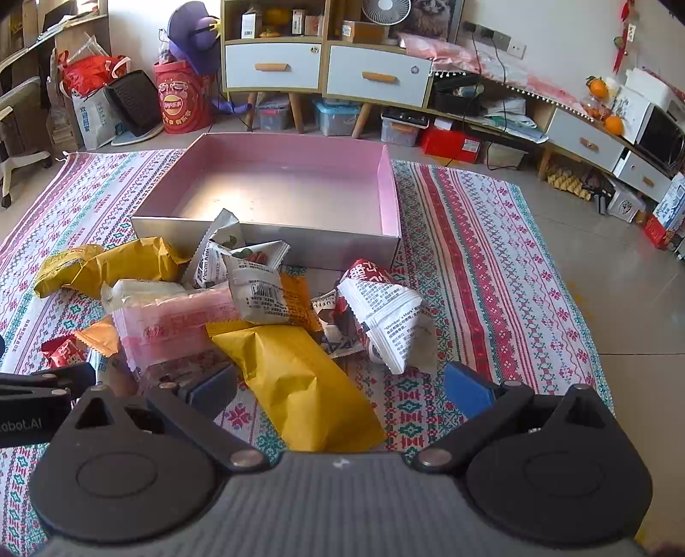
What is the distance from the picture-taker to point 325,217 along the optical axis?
0.34m

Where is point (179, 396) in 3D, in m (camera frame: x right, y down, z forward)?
(-0.049, 0.032, 0.084)

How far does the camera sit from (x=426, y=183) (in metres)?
0.41

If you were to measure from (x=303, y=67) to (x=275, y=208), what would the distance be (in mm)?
934

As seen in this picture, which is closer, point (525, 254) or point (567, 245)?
point (525, 254)

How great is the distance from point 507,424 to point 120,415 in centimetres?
9.8

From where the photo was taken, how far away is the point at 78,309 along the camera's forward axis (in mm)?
232

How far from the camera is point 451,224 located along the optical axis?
360 millimetres

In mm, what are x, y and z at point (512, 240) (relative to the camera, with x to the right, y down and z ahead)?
(218, -64, 357)

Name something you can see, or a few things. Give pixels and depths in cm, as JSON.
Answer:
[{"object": "pink packet", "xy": [171, 326], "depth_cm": 17.4}, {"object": "white printed packet", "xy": [385, 317], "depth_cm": 20.3}, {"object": "large yellow bag", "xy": [300, 386], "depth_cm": 16.8}, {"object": "open pink box", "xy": [388, 184], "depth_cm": 33.4}]

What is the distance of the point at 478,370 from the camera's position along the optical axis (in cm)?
23.6

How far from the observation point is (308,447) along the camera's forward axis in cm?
15.8

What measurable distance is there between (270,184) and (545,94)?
122.2 cm

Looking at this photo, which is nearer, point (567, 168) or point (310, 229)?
point (310, 229)

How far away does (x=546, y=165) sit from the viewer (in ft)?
3.83

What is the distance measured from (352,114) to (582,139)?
1.03 metres

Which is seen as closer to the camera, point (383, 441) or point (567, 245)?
point (383, 441)

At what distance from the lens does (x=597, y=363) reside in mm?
244
